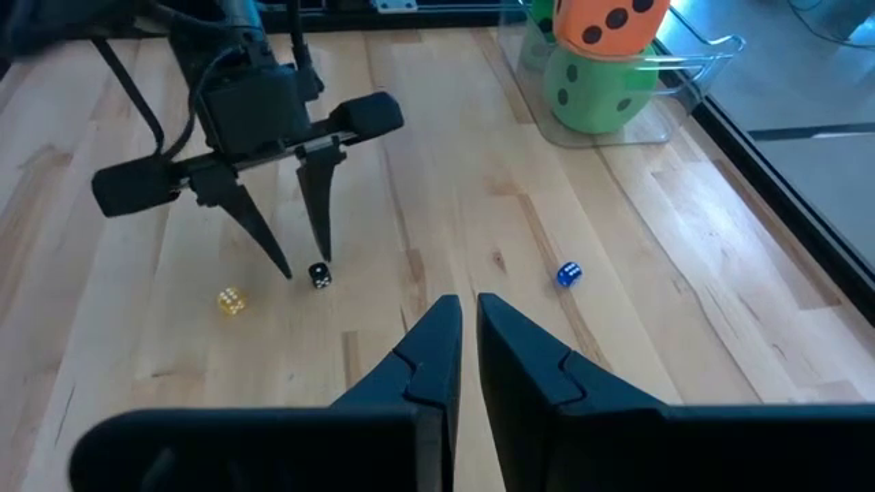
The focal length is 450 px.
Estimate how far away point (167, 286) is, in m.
0.32
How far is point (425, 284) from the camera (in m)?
0.34
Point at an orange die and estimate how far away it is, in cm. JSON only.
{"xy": [606, 28], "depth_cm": 37.2}
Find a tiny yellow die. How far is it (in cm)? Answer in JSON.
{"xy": [233, 301], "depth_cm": 31.6}
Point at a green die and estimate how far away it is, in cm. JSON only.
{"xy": [596, 90], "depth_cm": 42.1}
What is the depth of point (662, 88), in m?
0.44
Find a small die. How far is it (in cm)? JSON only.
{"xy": [320, 275], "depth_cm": 32.4}
